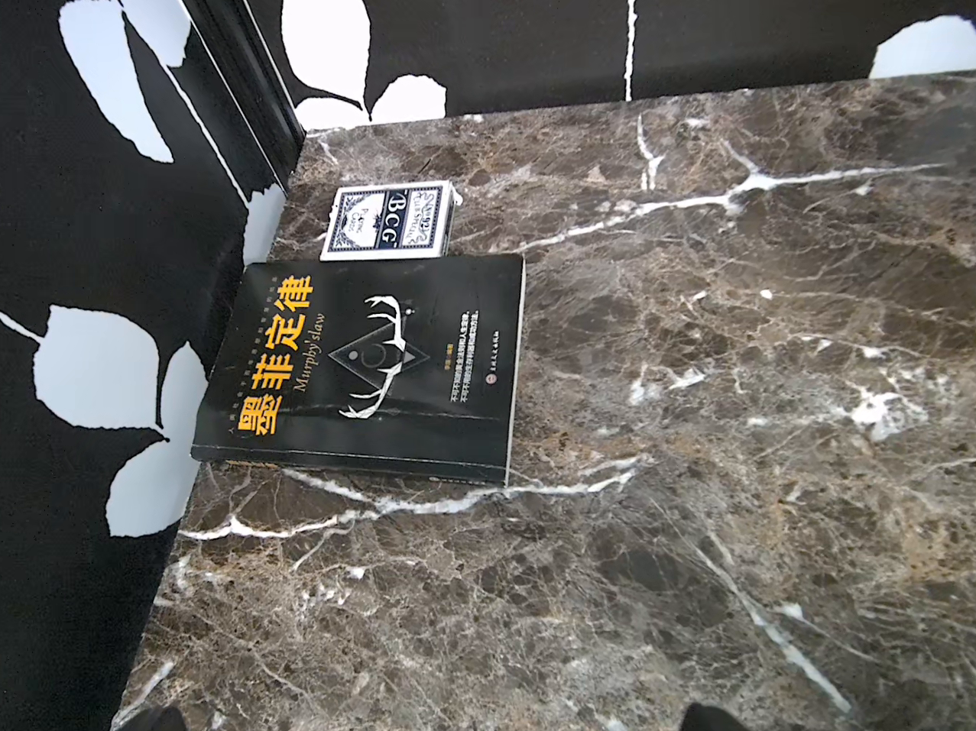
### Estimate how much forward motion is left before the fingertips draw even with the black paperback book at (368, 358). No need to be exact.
26 cm ahead.

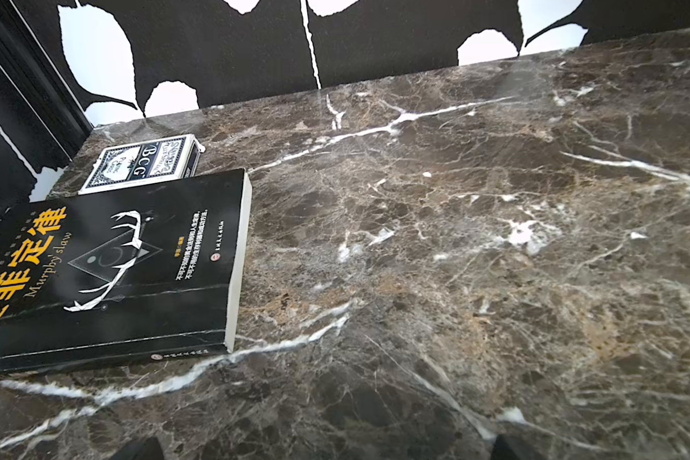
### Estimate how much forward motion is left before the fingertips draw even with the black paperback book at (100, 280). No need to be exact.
13 cm ahead.

